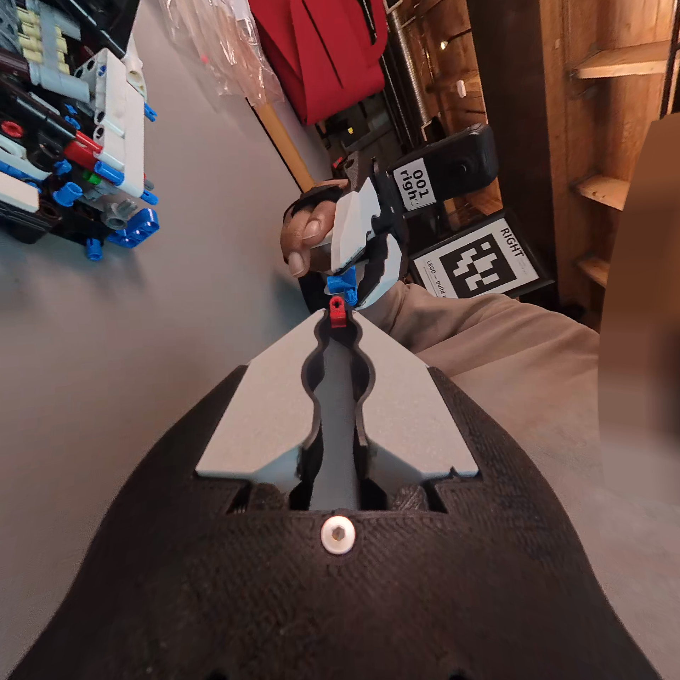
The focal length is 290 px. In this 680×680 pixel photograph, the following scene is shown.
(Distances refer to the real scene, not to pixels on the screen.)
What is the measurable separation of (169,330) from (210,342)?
27mm

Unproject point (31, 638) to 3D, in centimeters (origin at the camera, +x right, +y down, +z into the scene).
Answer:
(-7.7, 7.4, 7.1)

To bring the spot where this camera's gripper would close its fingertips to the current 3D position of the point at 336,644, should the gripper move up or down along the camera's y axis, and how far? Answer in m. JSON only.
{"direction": "down", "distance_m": 0.056}

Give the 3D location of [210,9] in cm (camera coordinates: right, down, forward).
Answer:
(-15.2, -38.9, 33.6)

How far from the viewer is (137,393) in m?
0.12

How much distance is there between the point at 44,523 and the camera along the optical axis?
81 mm

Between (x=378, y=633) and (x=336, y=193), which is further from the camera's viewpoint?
(x=336, y=193)

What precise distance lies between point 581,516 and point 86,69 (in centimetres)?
38.9

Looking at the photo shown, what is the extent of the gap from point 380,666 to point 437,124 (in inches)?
179.95

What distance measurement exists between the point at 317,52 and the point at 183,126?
721 mm

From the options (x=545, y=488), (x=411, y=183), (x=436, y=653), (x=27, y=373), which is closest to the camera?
(x=436, y=653)

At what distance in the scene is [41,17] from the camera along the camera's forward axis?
11.1 centimetres

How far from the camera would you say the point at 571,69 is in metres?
3.01

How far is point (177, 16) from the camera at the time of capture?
11.94 inches

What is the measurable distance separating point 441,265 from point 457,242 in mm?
81

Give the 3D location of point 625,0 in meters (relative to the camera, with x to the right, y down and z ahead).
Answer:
(2.513, -2.987, 2.510)

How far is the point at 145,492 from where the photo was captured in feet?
0.20

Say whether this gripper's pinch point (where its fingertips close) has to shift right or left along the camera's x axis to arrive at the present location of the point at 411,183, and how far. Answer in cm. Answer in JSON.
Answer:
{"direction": "right", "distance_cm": 6.5}

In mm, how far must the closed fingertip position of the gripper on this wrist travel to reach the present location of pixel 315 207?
93

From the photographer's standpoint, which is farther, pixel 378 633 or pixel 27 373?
pixel 27 373

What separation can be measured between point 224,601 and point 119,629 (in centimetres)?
1.4

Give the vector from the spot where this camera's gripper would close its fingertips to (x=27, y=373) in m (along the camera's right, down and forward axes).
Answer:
(-0.100, 0.025, -0.061)

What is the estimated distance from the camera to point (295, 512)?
0.05 meters

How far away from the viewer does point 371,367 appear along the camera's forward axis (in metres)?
0.10

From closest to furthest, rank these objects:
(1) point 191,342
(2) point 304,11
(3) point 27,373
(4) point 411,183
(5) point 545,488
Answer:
(5) point 545,488
(3) point 27,373
(1) point 191,342
(4) point 411,183
(2) point 304,11

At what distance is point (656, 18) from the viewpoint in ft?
7.73

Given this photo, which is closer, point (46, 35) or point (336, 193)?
point (46, 35)
